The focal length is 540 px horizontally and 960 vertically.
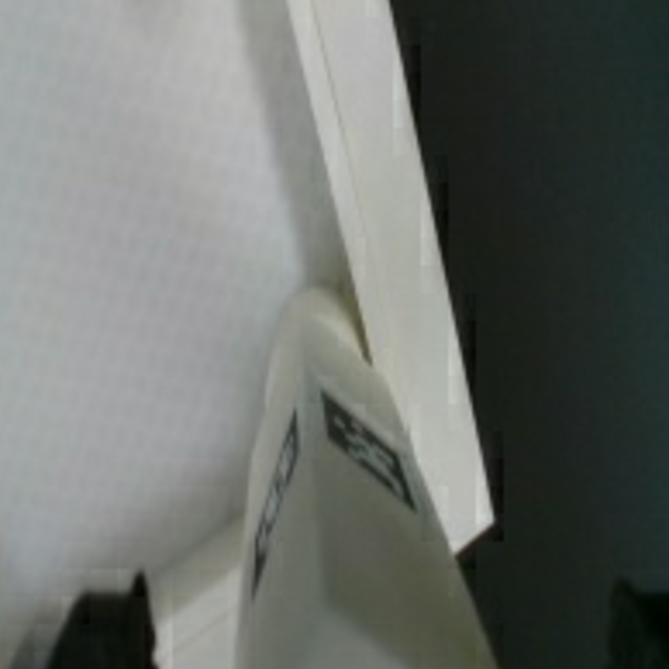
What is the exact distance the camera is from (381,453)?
0.12 meters

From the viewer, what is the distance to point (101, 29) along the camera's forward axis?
18.0 cm

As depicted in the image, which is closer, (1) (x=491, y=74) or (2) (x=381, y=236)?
(2) (x=381, y=236)

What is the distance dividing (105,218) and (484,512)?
140 millimetres

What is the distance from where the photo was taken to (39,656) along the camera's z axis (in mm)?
72

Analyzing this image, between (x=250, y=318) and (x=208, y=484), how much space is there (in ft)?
0.13

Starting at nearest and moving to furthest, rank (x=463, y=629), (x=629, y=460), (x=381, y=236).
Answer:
(x=463, y=629) → (x=381, y=236) → (x=629, y=460)

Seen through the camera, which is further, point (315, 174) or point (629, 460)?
point (629, 460)

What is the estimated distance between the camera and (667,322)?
20.8 centimetres

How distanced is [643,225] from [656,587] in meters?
0.09

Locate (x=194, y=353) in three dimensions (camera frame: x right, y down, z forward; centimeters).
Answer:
(-5.0, 0.4, 19.6)

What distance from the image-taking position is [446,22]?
18.7 centimetres

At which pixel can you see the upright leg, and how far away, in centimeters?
(360, 481), 9.6 centimeters

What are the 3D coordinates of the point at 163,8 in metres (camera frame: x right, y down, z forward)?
(-0.056, -0.060, 0.180)

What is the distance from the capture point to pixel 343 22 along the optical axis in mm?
158

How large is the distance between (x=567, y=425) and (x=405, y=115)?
10.1cm

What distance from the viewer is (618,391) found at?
8.26 inches

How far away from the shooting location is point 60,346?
0.632 ft
